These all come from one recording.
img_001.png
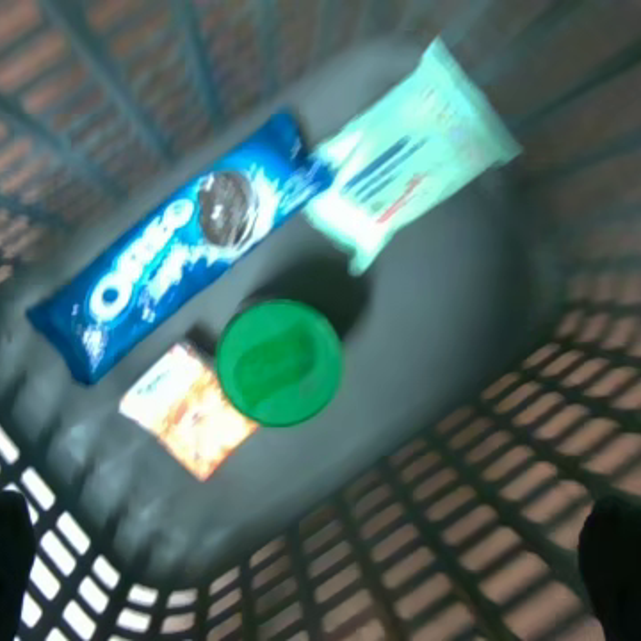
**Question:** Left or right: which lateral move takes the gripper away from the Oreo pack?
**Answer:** right

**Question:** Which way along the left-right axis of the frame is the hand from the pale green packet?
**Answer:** left

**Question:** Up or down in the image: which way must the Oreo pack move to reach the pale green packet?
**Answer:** up

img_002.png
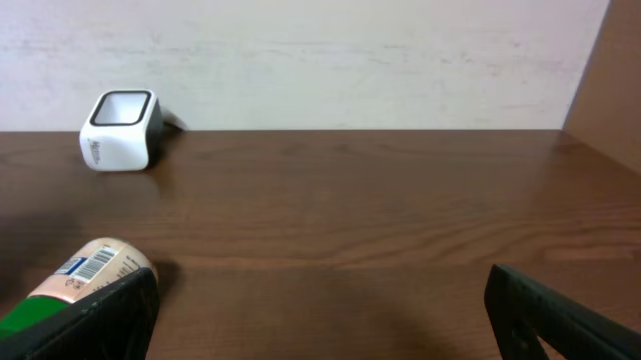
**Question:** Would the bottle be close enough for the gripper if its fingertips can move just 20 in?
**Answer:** Yes

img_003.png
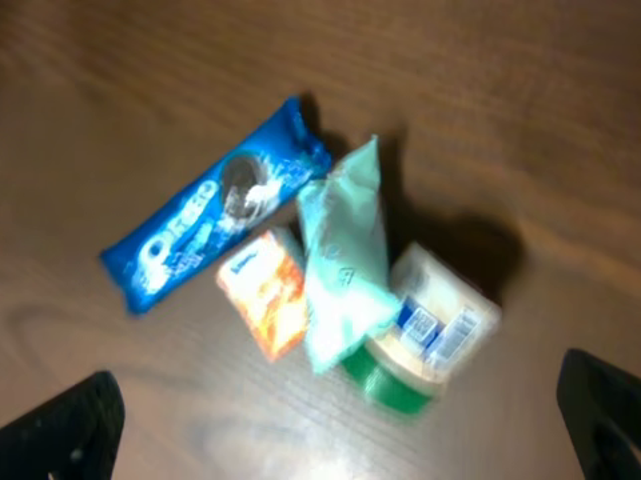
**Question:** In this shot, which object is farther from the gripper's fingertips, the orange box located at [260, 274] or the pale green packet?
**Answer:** orange box

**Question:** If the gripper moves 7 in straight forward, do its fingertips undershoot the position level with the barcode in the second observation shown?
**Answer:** No

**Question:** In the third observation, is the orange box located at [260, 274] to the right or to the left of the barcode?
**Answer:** left

